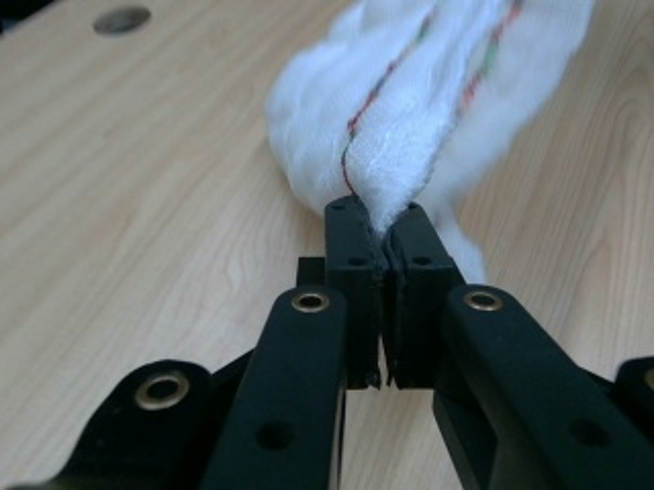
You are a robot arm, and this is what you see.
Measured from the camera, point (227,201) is 0.247 metres away.
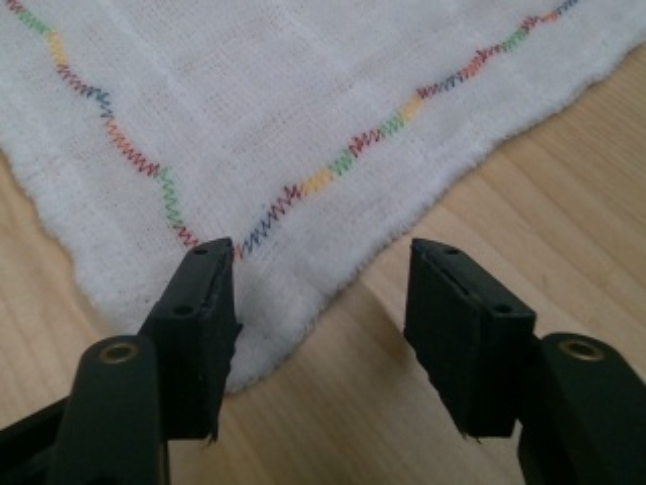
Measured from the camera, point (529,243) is 0.131 metres away.
